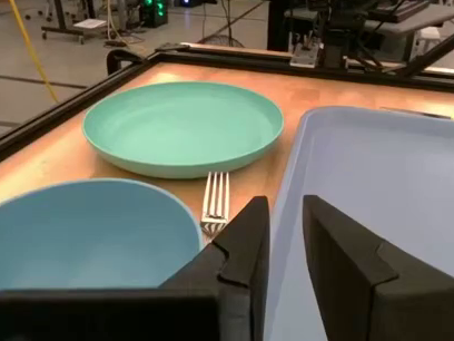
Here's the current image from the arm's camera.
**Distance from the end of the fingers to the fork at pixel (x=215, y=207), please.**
Distance is 26.2 cm.

